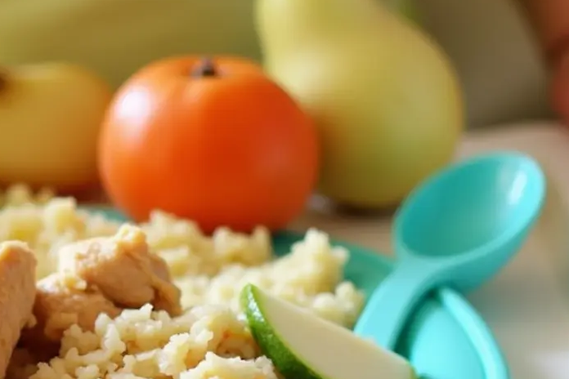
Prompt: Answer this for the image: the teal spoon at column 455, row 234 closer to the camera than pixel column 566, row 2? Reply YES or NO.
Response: YES

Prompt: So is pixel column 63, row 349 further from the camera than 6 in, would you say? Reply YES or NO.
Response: YES

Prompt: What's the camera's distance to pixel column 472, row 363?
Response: 0.404 m or so.

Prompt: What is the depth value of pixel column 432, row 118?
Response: I'd say 0.513 m.

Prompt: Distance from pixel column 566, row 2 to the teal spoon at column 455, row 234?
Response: Just about 0.149 m.

